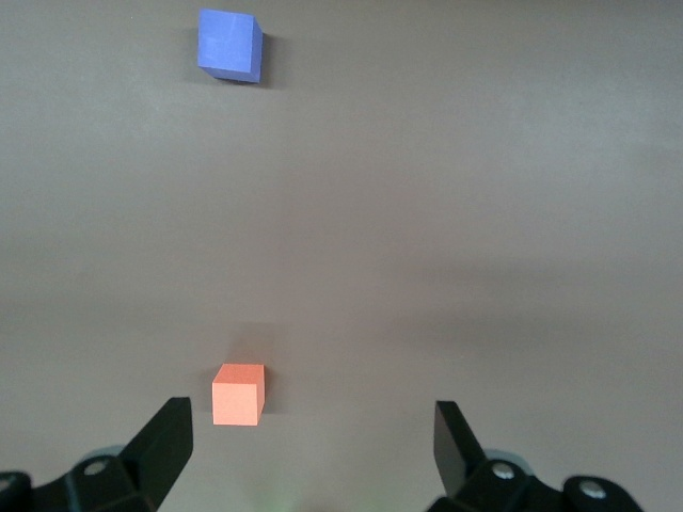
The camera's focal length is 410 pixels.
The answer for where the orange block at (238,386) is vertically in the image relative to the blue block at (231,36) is down.
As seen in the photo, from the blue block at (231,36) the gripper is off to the right.
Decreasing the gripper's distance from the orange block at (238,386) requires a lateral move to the left.
